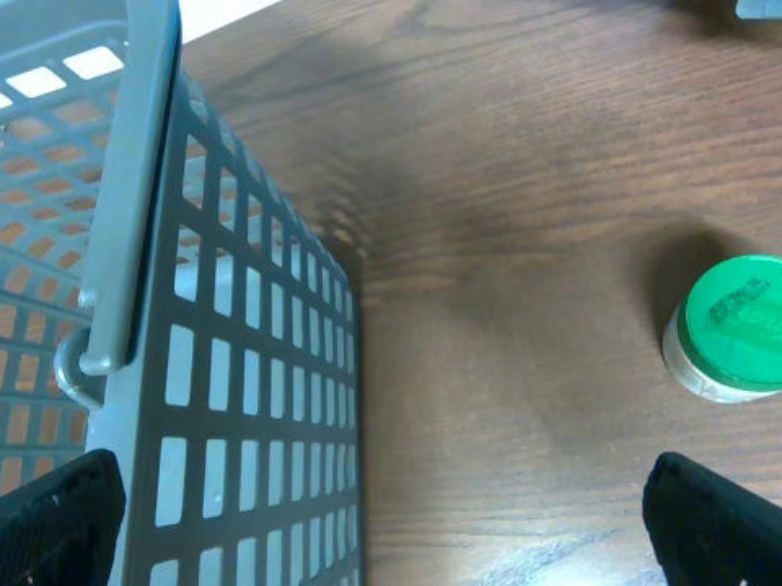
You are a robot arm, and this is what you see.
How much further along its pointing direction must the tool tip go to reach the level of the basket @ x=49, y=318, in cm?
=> Roughly 28.6 cm.
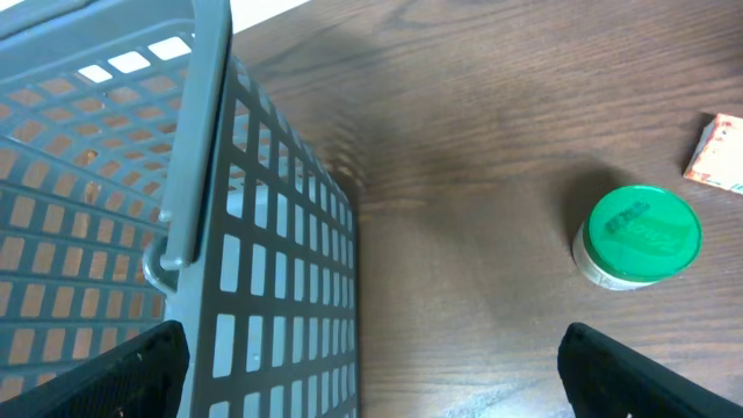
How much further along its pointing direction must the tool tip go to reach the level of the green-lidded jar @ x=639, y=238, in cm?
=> Roughly 14.7 cm.
